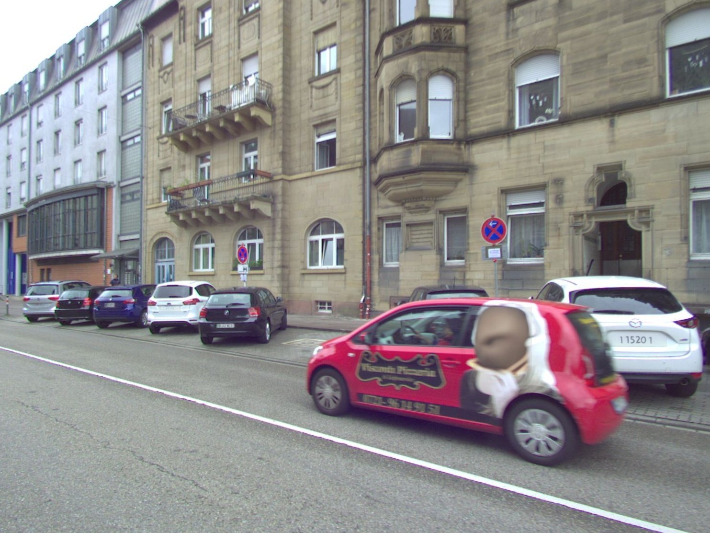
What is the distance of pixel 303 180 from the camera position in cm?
1876

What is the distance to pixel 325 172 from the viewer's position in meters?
18.0

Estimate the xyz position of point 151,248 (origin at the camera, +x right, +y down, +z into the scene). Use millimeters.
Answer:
(-11255, -980, 25509)

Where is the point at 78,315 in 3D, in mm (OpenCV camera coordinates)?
(-9942, 1713, 16418)

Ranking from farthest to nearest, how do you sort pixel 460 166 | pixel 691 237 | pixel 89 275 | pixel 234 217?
pixel 89 275 → pixel 234 217 → pixel 460 166 → pixel 691 237

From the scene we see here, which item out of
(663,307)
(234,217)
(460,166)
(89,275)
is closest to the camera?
(663,307)

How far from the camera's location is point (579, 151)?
12974mm

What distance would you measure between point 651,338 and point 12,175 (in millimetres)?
48905

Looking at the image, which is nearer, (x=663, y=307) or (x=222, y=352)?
(x=663, y=307)

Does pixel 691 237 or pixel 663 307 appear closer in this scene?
pixel 663 307

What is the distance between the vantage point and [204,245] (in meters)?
22.9

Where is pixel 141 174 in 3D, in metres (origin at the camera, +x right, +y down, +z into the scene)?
(-12.12, -5.09, 26.20)

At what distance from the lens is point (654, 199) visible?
12.0m

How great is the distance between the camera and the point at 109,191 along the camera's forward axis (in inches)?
1127

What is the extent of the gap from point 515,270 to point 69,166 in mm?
31881

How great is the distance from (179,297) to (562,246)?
1076 cm

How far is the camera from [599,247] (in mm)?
15001

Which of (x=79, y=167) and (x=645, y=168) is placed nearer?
(x=645, y=168)

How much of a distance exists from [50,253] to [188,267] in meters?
16.0

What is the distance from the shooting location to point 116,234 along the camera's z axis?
92.7 ft

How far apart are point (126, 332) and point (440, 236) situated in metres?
10.7

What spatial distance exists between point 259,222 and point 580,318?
1660 cm

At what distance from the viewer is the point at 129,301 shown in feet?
50.3
